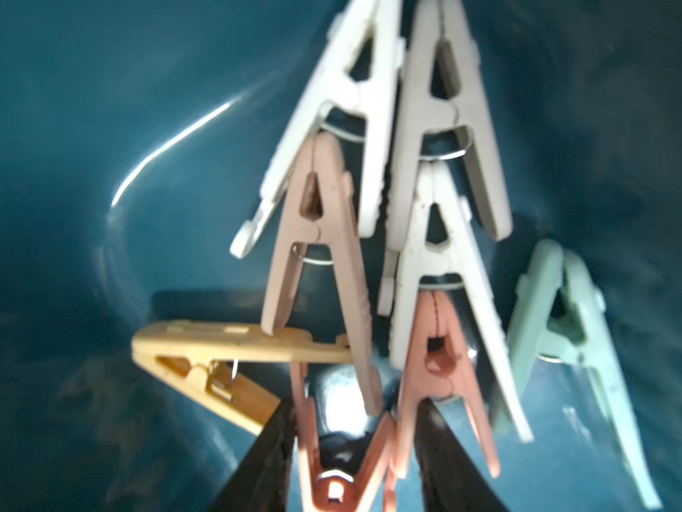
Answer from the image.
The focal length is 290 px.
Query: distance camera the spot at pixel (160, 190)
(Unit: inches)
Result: approx. 3.8 inches
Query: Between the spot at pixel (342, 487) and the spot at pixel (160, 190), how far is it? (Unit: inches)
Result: approx. 4.4 inches
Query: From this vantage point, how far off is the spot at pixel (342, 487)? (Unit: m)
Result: approx. 0.101 meters
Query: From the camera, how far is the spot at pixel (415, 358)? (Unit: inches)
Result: approx. 3.3 inches
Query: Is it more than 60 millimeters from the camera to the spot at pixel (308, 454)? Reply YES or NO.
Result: YES
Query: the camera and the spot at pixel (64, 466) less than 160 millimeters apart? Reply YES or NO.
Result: YES
